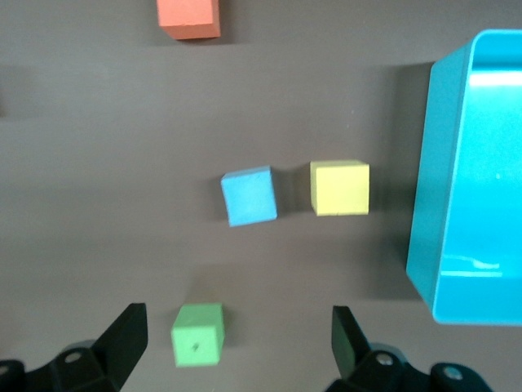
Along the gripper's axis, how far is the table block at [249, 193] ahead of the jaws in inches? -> Roughly 9.1 inches
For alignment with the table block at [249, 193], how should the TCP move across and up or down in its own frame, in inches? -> 0.2 inches to the left, 1.5 inches up
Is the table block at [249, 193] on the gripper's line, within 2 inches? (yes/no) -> Yes
